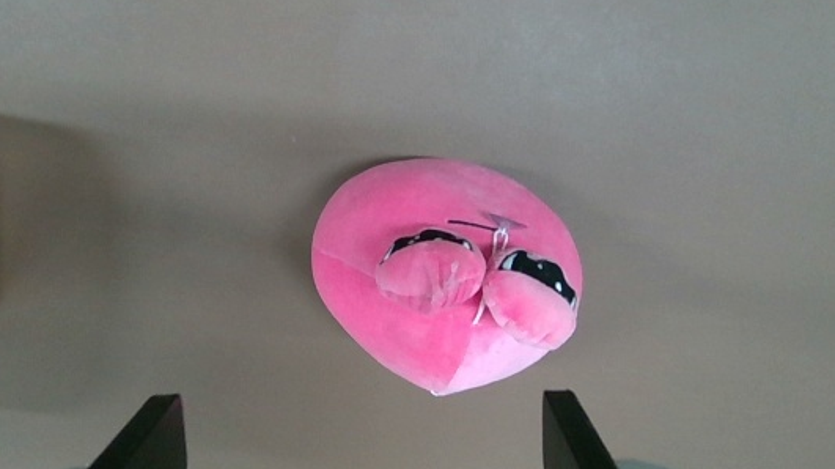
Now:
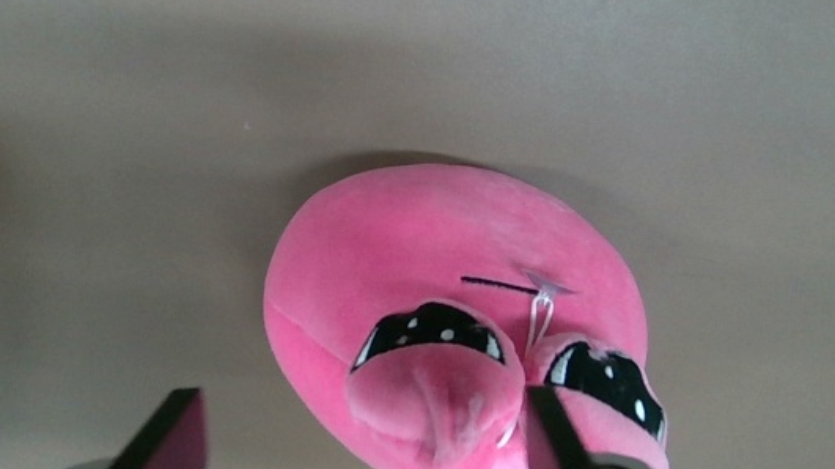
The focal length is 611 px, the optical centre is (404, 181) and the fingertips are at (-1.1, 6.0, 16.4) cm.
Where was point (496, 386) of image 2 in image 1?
[466, 259]
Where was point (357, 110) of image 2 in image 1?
[374, 127]
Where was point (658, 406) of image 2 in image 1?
[571, 289]
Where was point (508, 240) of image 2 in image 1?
[479, 200]
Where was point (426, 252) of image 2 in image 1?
[425, 206]
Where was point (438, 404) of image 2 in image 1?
[433, 269]
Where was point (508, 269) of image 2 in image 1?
[479, 216]
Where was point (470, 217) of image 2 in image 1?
[454, 186]
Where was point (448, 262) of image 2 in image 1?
[440, 211]
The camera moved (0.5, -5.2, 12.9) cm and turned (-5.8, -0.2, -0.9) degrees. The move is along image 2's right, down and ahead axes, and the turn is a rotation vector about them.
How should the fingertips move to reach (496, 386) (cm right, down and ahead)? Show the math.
Same point in image 1: (466, 259)
Lens distortion: small
Without the rotation = (466, 259) rotated by (5.8, 0.2, 0.9) degrees = (467, 198)
Disparity in y = 198 − 386 = -188 px
Pixels from centre = 198 − 181 = 17 px
Depth = (focal length × move down − pixels from centre × move ahead) ÷ disparity = (611 × (-5.2) − 17 × 12.9) ÷ (-188) = (-3177.2 − 219.3) ÷ (-188) = -3396.5 ÷ (-188) = 18.1 cm
Right of the camera = (x − centre x) × depth ÷ focal length = (496 − 404) × 18.1 ÷ 611 = 2.7 cm
Down from the camera = (y − centre y) × depth ÷ focal length = (386 − 181) × 18.1 ÷ 611 = 6.1 cm
Offset = (right, down, depth) − fingertips = (2.7, 6.1, 18.1) − (-1.1, 6.0, 16.4) = (3.8, 0.1, 1.7) cm
Between the fingers? no
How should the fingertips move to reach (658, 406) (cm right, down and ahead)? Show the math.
Same point in image 1: (571, 289)
Lens distortion: small
Without the rotation = (571, 289) rotated by (5.8, 0.2, 0.9) degrees = (570, 229)
Disparity in y = 229 − 406 = -177 px
Pixels from centre = 229 − 181 = 48 px
Depth = (focal length × move down − pixels from centre × move ahead) ÷ disparity = (611 × (-5.2) − 48 × 12.9) ÷ (-177) = (-3177.2 − 619.2) ÷ (-177) = -3796.4 ÷ (-177) = 21.4 cm
Right of the camera = (x − centre x) × depth ÷ focal length = (658 − 404) × 21.4 ÷ 611 = 8.9 cm
Down from the camera = (y − centre y) × depth ÷ focal length = (406 − 181) × 21.4 ÷ 611 = 7.9 cm
Offset = (right, down, depth) − fingertips = (8.9, 7.9, 21.4) − (-1.1, 6.0, 16.4) = (10.0, 1.9, 5.0) cm
Between the fingers? no
